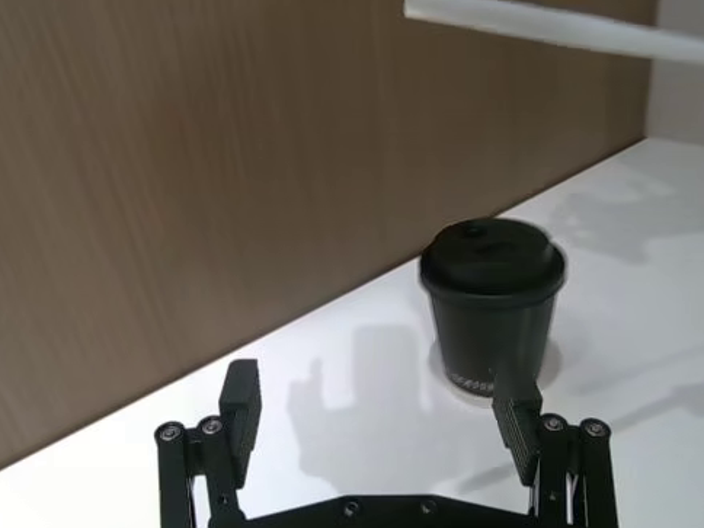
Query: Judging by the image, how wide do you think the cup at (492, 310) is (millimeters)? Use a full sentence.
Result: The width of the cup at (492, 310) is 78 mm.
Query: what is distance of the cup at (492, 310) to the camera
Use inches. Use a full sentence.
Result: In camera coordinates, the cup at (492, 310) has a depth of 12.3 in.
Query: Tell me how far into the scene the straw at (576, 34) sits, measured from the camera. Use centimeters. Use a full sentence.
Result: From the lens, the straw at (576, 34) is about 17.1 cm away.
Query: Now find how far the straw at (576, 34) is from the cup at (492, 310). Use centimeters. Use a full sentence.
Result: The straw at (576, 34) lies at a distance from the cup at (492, 310) of about 17.2 cm.
